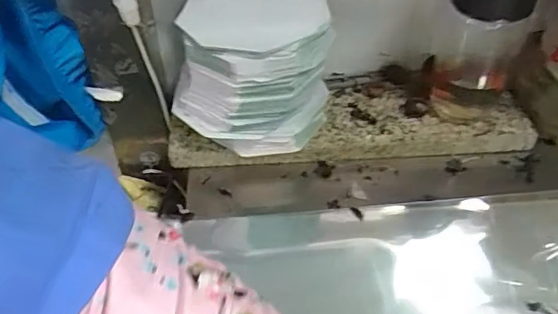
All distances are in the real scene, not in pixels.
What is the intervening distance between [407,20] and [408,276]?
0.311m

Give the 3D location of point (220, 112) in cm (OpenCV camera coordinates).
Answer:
(-6.5, -4.9, 57.1)

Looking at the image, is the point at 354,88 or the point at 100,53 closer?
the point at 100,53

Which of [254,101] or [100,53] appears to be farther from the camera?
[100,53]

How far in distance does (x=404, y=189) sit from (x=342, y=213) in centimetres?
9.0

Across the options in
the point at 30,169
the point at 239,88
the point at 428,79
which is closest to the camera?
the point at 30,169

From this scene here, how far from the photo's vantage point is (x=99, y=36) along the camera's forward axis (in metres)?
0.622

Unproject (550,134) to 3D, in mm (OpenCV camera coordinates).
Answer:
(349, -31, 714)

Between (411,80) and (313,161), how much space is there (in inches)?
7.42

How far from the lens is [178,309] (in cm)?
22.0

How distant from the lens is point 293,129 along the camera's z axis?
1.946 ft

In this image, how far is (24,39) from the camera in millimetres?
620

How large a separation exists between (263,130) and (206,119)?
0.066 metres

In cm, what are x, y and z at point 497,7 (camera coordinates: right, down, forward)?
(24.4, -16.8, 60.8)

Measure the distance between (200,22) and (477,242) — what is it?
376 mm

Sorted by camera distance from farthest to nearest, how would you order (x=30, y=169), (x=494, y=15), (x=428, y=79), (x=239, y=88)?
(x=428, y=79)
(x=494, y=15)
(x=239, y=88)
(x=30, y=169)

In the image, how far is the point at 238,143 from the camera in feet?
1.979

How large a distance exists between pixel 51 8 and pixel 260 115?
0.288 metres

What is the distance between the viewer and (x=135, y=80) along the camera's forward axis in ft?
2.163

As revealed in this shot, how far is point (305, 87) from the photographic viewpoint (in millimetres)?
571

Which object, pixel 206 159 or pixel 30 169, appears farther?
pixel 206 159

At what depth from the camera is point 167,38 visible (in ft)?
2.362

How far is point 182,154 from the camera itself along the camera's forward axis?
0.622 meters
